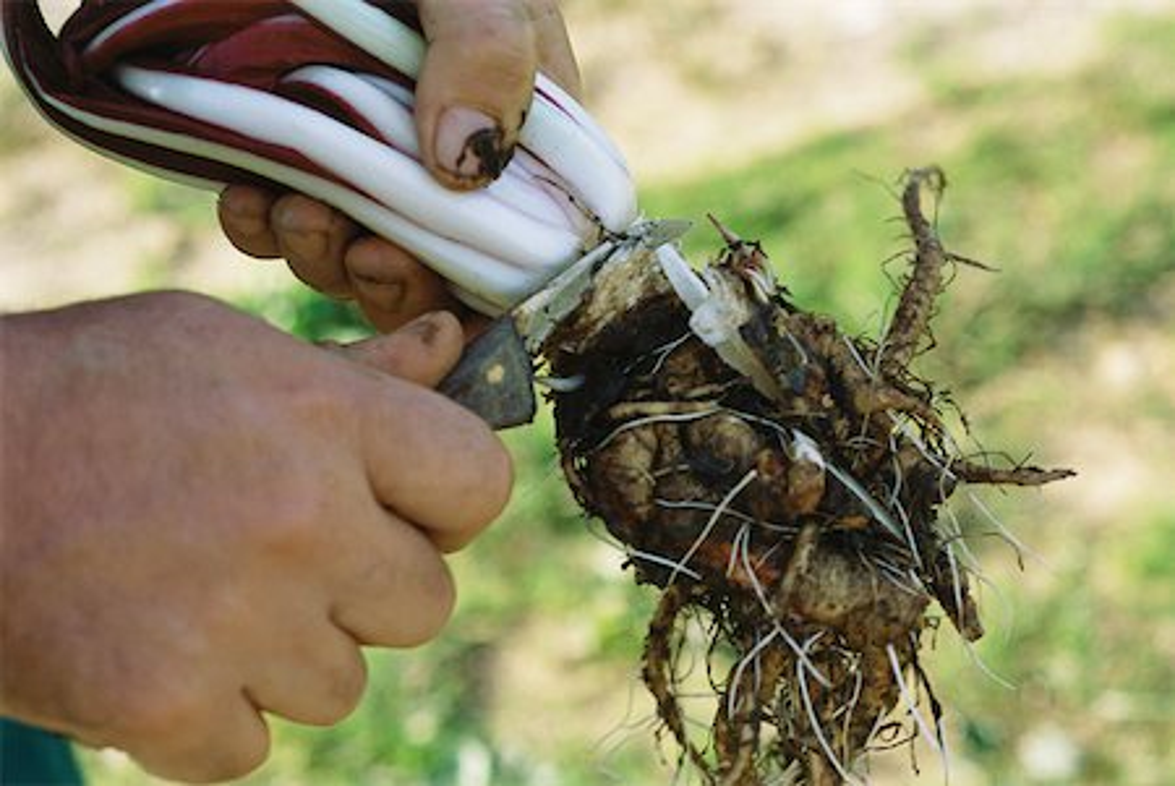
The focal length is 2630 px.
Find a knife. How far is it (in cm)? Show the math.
Location: (531, 327)
Endpoints: (463, 406), (654, 220)
Span in the image = sqrt((654 - 463)^2 + (406 - 220)^2) = 267 px
Actual span: about 5.6 cm
Distance = focal length * actual span / span in the image = 2630 * 5.6 / 267 = 55.2 cm
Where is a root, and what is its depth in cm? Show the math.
Location: (779, 507)
Endpoints: (716, 225), (852, 779)
Span in the image = sqrt((852 - 716)^2 + (779 - 225)^2) = 570 px
Actual span: about 12.7 cm
Distance = focal length * actual span / span in the image = 2630 * 12.7 / 570 = 58.6 cm
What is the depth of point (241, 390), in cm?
48.9
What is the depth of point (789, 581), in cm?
56.8
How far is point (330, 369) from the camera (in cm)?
49.9
